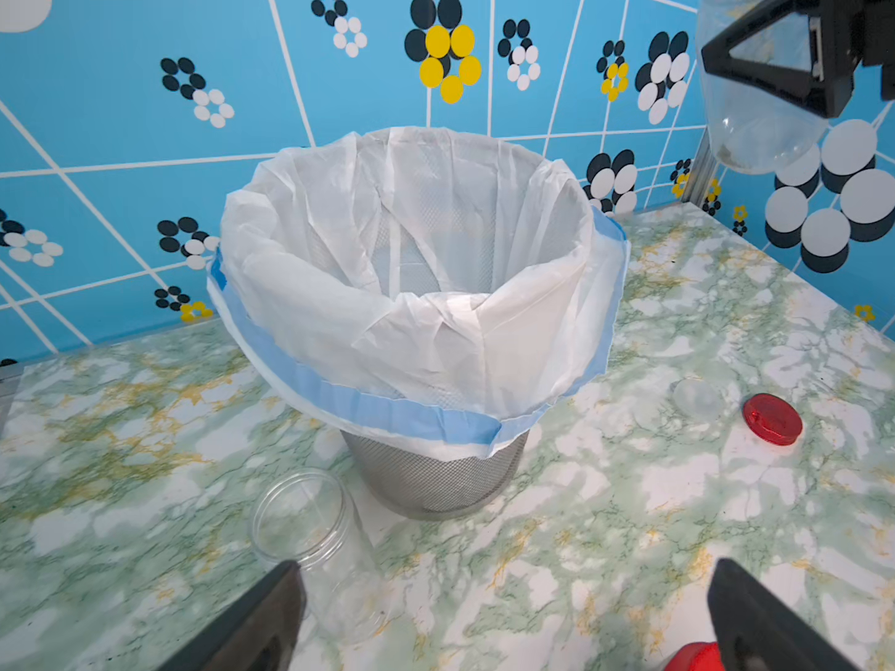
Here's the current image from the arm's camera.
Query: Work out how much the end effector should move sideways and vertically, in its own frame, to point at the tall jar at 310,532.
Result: left 104 mm, down 99 mm
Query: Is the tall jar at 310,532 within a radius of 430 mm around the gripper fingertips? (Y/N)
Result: Y
